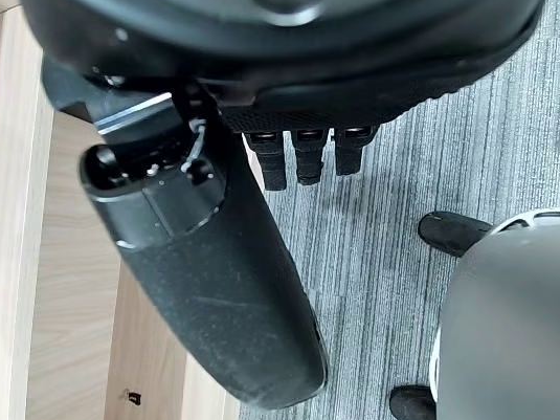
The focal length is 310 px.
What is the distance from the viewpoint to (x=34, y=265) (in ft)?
1.047

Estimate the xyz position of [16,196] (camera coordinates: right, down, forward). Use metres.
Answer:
(-0.266, -0.014, 0.316)

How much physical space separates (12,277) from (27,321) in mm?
47

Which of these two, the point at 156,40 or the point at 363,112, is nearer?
the point at 156,40

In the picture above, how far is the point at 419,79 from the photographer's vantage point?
0.203 feet

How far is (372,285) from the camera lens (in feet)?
1.985

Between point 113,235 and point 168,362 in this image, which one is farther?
point 168,362

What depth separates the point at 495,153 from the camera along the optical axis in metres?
0.523

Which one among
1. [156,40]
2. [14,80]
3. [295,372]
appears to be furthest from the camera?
[14,80]

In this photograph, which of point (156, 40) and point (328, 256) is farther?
point (328, 256)

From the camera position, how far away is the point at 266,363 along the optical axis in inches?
3.60

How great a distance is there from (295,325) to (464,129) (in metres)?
0.569

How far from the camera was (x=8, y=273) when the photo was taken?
31.6 cm

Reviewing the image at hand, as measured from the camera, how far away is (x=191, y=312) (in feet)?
0.263

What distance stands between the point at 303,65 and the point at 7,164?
39.3 cm

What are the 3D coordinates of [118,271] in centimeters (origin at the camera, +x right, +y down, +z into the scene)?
(-37.5, 14.3, 73.3)

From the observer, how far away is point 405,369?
0.582 meters

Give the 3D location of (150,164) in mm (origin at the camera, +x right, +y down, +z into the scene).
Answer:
(-29, -10, 70)

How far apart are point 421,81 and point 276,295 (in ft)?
0.205

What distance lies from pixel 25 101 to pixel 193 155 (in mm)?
359

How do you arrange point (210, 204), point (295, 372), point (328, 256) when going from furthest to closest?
1. point (328, 256)
2. point (295, 372)
3. point (210, 204)

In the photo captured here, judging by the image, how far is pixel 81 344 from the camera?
2.171 feet

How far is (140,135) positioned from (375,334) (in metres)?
0.629
